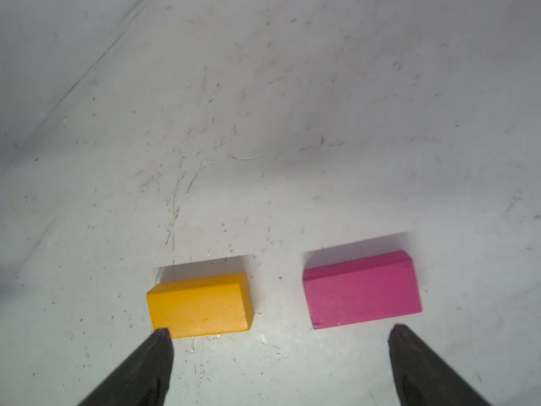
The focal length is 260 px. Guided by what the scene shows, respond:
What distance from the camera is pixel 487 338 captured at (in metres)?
0.153

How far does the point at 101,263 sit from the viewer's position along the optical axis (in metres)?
0.186

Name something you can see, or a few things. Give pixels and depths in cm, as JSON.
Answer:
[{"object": "magenta block", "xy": [361, 291], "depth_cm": 14.6}, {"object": "orange block", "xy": [201, 307], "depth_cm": 16.2}]

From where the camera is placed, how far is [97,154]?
0.175 m

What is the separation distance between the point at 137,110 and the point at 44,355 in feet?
0.595

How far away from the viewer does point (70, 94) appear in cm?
17.3

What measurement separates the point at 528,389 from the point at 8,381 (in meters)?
0.353

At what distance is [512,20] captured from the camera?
129mm

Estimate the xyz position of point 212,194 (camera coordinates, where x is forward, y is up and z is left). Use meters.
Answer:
(0.167, 0.005, 0.036)

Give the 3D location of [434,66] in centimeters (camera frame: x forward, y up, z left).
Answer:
(13.8, 6.9, -8.9)

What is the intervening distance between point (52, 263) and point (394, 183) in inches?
9.16

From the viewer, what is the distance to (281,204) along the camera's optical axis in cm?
16.1

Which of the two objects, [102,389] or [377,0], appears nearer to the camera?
[102,389]

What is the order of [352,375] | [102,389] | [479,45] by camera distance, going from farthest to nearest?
[352,375] > [479,45] > [102,389]

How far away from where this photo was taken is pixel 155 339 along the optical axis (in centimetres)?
9.0

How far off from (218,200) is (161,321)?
0.077m

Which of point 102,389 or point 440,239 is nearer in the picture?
point 102,389

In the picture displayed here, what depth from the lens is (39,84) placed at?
0.575 ft
